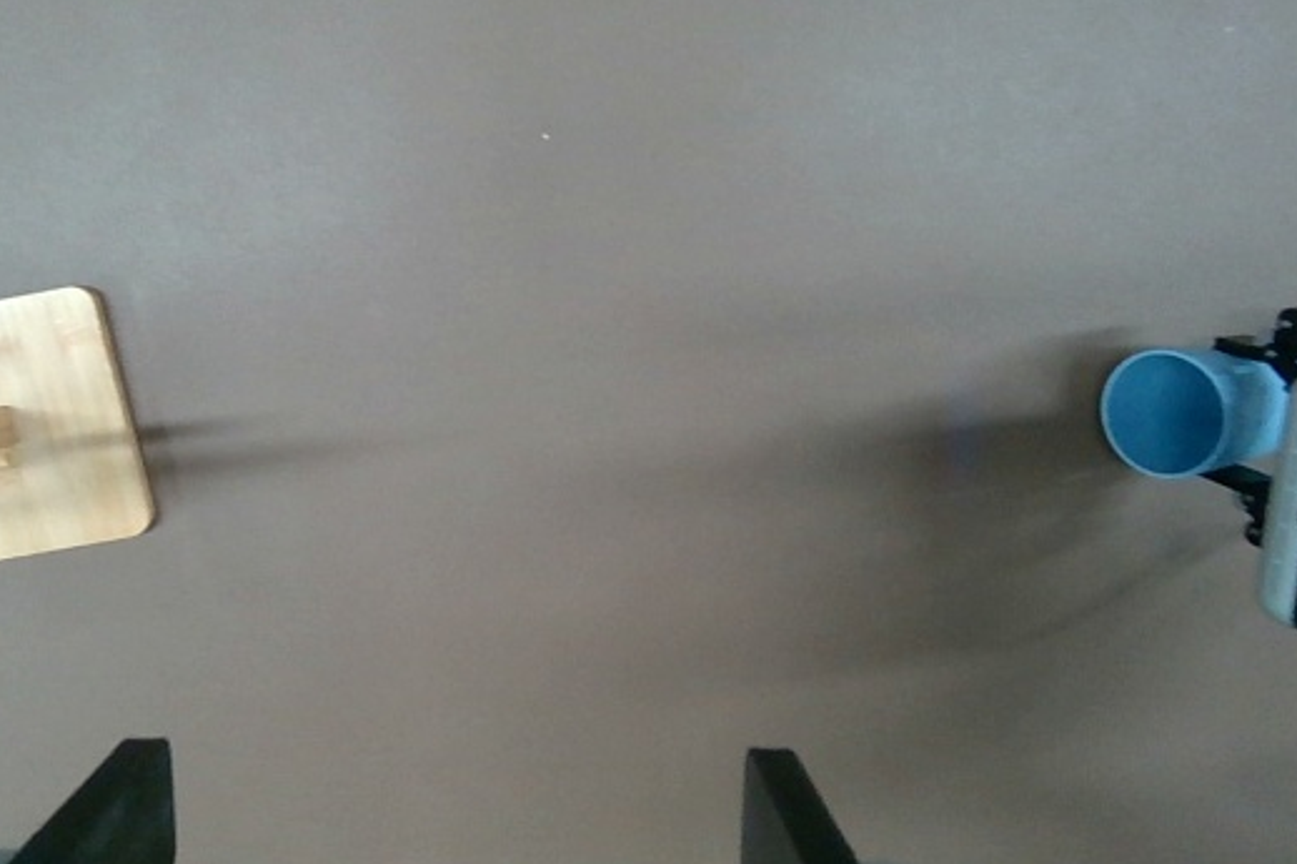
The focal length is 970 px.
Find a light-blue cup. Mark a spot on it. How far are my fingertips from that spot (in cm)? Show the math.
Where the fingertips would meet: at (460, 803), depth: about 16.4 cm
Light-blue cup: at (1183, 411), depth: about 56.9 cm
Ahead = object depth - fingertip depth = 56.9 - 16.4 = 40.5 cm
Right of the fingertips: about 40.2 cm
Down from the fingertips: about -7.7 cm
Straight-line distance = sqrt(ahead^2 + right^2 + down^2) = sqrt(40.5^2 + 40.2^2 + (-7.7)^2) = 57.6 cm
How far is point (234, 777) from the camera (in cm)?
66.3
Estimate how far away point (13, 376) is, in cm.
59.8
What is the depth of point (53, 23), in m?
0.566
